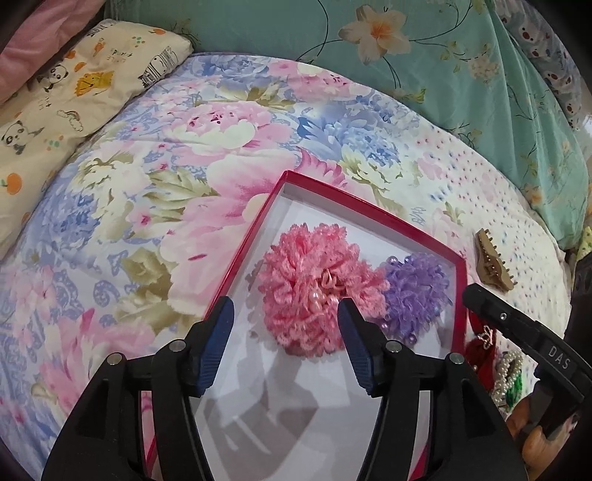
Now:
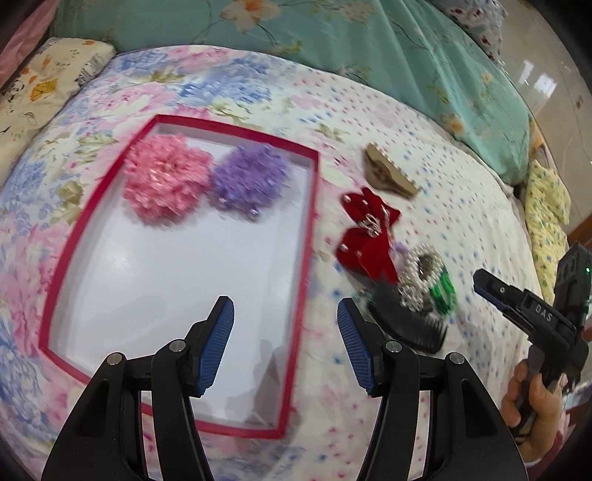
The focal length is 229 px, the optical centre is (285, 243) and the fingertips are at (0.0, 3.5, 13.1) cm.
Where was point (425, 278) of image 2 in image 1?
[508, 380]
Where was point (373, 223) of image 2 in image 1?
[487, 334]
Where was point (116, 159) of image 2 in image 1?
[240, 241]
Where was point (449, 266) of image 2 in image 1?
[523, 364]
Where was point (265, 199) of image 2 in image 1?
[425, 325]
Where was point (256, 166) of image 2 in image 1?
[422, 285]
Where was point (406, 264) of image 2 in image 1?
[500, 372]
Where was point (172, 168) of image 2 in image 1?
[341, 292]
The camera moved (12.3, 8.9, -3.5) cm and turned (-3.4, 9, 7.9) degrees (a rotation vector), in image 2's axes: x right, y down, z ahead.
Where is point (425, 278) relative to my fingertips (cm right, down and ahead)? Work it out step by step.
Same point in image 1: (508, 380)
Lens distortion: too large to triangulate
Depth by eye ~ 23.9 cm
Right of the camera ~ 17.1 cm
Down from the camera ~ 4.2 cm
Offset = (right, down, depth) - fingertips = (17.1, 4.2, 23.9) - (0.0, 3.5, 13.1) = (17.1, 0.7, 10.8) cm
Is that point where the fingertips would close? no
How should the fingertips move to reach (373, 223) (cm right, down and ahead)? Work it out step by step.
Same point in image 1: (487, 334)
Lens distortion: too large to triangulate
Depth by eye ~ 25.1 cm
Right of the camera ~ 10.2 cm
Down from the camera ~ -2.4 cm
Offset = (right, down, depth) - fingertips = (10.2, -2.4, 25.1) - (0.0, 3.5, 13.1) = (10.2, -5.9, 12.0) cm
Is that point where the fingertips would close? no
